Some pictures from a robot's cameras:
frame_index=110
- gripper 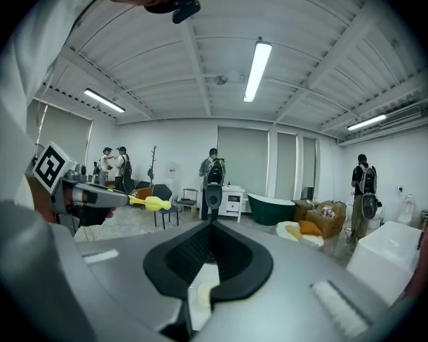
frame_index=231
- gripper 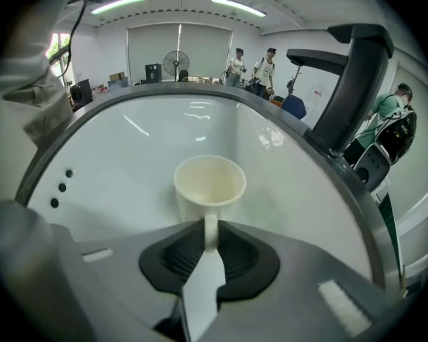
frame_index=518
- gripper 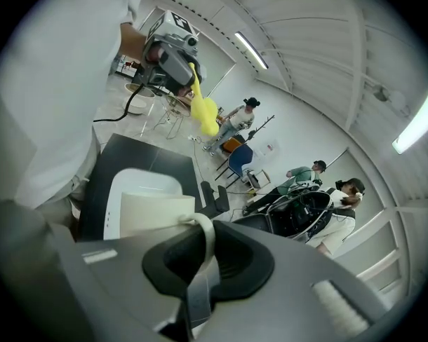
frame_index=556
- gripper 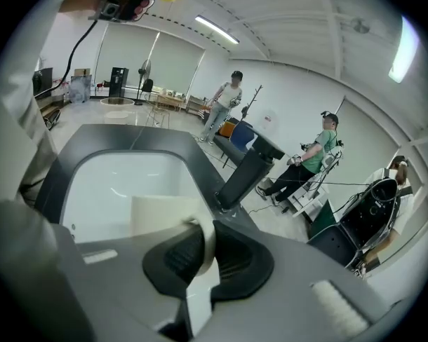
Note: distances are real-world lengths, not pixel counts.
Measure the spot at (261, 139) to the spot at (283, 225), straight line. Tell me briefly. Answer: approx 6.2 feet
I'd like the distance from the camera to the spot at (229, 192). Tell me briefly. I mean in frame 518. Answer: Somewhere near 7.1 feet.
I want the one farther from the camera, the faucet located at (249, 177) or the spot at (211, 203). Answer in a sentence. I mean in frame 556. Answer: The spot at (211, 203) sits farther back.
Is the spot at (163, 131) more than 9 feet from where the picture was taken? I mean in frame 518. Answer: no
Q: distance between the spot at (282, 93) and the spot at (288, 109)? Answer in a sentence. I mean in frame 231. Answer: That's roughly 5.8 feet.
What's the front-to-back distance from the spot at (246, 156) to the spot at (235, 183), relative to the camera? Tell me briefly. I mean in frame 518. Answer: Roughly 1.2 feet.
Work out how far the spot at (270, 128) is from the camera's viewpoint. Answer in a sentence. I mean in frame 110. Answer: I'd estimate 9.6 feet.
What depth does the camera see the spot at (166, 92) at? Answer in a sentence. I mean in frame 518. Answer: It's 10.8 feet away.
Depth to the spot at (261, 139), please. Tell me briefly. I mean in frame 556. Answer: Depth: 0.6 feet.
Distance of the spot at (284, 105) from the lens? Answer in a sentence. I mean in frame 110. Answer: The camera is 6.8 feet from the spot at (284, 105).
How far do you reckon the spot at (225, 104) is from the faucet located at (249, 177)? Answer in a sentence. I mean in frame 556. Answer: I get 7.1 feet.
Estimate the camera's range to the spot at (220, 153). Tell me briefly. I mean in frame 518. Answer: Roughly 10.2 feet from the viewpoint.
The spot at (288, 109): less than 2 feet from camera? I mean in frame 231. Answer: no
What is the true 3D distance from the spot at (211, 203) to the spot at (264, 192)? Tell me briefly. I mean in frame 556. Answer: Just about 5.8 feet.
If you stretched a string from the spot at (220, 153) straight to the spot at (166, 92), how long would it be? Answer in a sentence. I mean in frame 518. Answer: My estimate is 10.6 feet.
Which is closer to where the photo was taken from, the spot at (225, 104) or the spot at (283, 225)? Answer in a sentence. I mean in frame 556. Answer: The spot at (283, 225) is the nearer one.
